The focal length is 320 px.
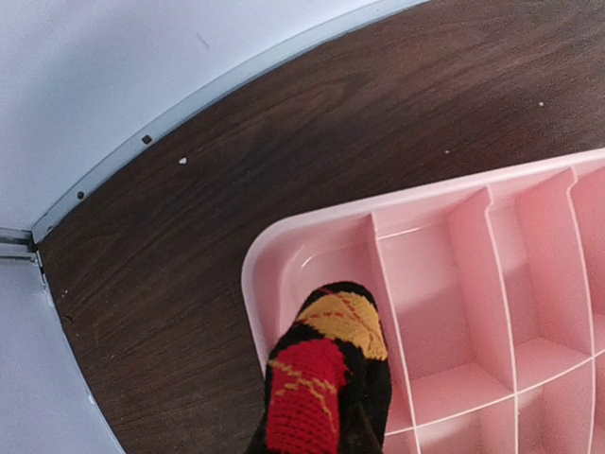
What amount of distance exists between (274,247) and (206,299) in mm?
108

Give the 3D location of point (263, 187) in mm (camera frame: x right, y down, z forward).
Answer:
(-35, -36, 231)

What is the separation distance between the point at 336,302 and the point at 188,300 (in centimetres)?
16.2

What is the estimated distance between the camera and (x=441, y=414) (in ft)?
0.466

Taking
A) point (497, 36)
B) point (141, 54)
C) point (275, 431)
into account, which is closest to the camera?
point (275, 431)

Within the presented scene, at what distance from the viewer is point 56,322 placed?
262 millimetres

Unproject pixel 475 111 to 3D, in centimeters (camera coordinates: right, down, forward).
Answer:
(13.2, -10.1, 21.9)

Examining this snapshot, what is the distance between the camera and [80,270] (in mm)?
244

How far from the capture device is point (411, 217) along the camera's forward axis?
0.172m

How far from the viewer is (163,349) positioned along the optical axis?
0.229 m

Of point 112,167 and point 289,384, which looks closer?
point 289,384

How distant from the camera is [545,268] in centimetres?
17.9

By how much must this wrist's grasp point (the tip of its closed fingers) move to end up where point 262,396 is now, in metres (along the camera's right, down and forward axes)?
(-0.038, 0.067, 0.124)

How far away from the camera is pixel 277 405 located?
2.64 inches

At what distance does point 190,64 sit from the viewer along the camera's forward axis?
0.728ft

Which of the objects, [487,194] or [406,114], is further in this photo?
[406,114]

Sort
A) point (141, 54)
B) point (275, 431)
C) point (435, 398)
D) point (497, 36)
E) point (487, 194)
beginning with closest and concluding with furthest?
point (275, 431) < point (487, 194) < point (435, 398) < point (141, 54) < point (497, 36)

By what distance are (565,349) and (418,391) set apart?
0.106 metres

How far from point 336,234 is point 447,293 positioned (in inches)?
3.94

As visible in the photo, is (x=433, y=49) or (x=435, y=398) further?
(x=433, y=49)

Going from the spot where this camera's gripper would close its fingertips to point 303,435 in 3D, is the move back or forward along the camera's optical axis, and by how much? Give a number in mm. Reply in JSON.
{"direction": "back", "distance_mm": 33}

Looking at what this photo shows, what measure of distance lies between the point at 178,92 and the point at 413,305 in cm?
25.7

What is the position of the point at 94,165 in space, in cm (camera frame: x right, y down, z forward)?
(-21.5, -7.0, 26.0)

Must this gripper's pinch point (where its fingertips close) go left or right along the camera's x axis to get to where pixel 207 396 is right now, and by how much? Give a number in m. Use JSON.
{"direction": "left", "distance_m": 0.083}

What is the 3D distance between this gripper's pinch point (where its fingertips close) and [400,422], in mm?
83

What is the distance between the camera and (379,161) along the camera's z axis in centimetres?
22.4

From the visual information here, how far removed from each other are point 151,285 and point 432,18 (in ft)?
1.111
